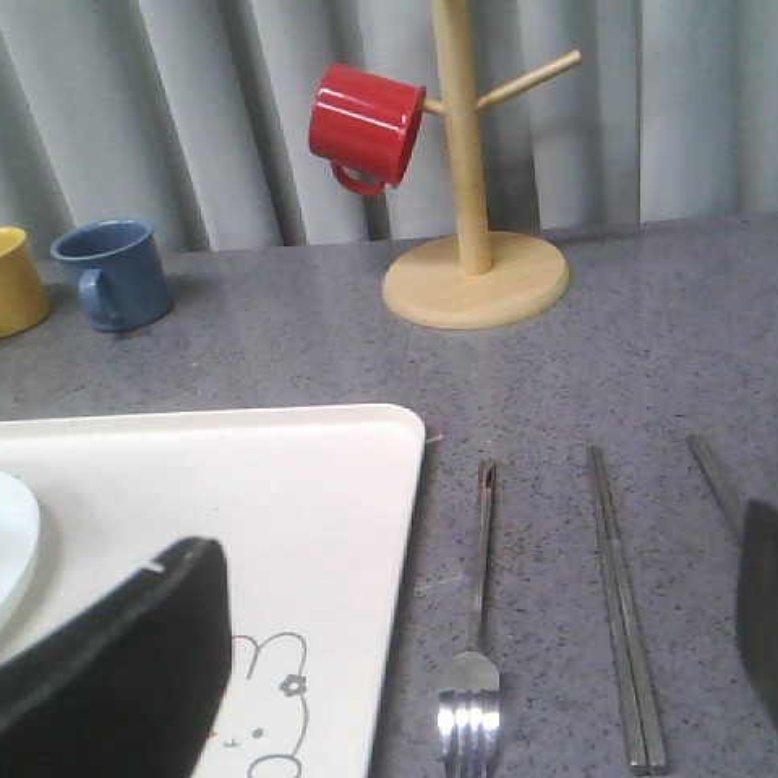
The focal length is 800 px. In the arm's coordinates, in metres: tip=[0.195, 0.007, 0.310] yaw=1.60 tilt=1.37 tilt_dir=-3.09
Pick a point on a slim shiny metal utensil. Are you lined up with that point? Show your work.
Slim shiny metal utensil: at (645, 746)
Spot straight below the gripper: below the picture
Error right in the picture ≈ 0.034 m
Error up in the picture ≈ 0.102 m
Picture right, in the arm's axes = (cos(yaw), sin(yaw)) = (cos(1.60), sin(1.60)) = (-0.029, 1.000)
Picture up, in the arm's axes = (-sin(yaw), cos(yaw)) = (-1.000, -0.029)
Move = error right × picture right + error up × picture up = 0.034 × (-0.029, 1.000) + 0.102 × (-1.000, -0.029) = (-0.103, 0.031) m
New position = tip + move = (0.195, 0.007) + (-0.103, 0.031) = (0.092, 0.038) m
Length of the move = √((-0.103)² + 0.031²) = 0.108 m
Lined up (within 0.02 m)? 0.108 ≥ 0.02, so no
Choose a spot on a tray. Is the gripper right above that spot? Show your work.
Tray: at (303, 493)
Spot straight below the gripper: below the picture
Error right in the picture ≈ -0.126 m
Error up in the picture ≈ 0.258 m
Picture right, in the arm's axes = (cos(yaw), sin(yaw)) = (cos(1.60), sin(1.60)) = (-0.029, 1.000)
Picture up, in the arm's axes = (-sin(yaw), cos(yaw)) = (-1.000, -0.029)
Move = error right × picture right + error up × picture up = -0.126 × (-0.029, 1.000) + 0.258 × (-1.000, -0.029) = (-0.254, -0.133) m
New position = tip + move = (0.195, 0.007) + (-0.254, -0.133) = (-0.059, -0.126) m
Length of the move = √((-0.254)² + (-0.133)²) = 0.287 m
Lined up (within 0.02 m)? 0.287 ≥ 0.02, so no
